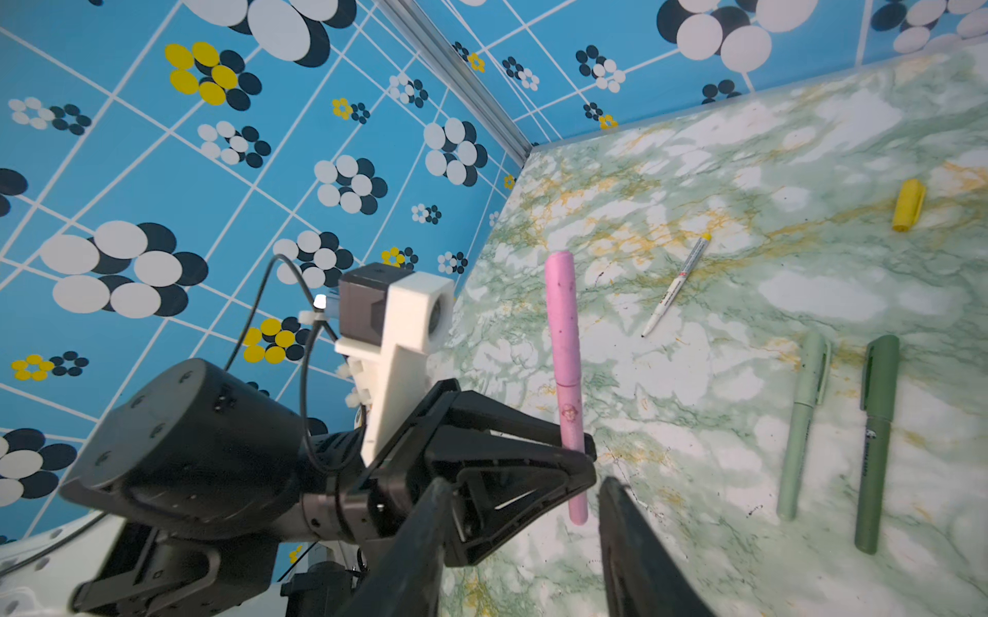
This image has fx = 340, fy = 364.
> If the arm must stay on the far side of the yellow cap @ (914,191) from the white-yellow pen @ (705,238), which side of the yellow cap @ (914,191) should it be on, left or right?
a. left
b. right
b. right
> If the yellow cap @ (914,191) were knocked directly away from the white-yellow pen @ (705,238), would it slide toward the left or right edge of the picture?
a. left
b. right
b. right
